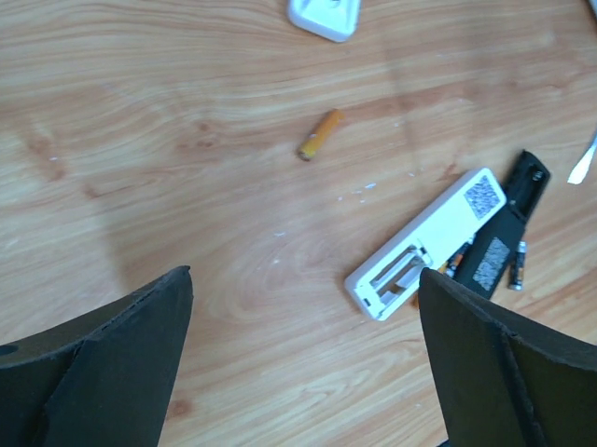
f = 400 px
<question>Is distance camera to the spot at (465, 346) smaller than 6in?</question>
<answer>Yes.</answer>
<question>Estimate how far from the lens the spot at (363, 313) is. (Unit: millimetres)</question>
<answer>293mm.</answer>
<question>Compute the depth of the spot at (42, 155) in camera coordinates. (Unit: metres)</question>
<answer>0.230m.</answer>
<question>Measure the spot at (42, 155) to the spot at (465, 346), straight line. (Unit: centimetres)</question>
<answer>23.7cm.</answer>
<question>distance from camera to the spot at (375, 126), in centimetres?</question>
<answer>30.4cm.</answer>
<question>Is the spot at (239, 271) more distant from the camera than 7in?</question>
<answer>Yes.</answer>
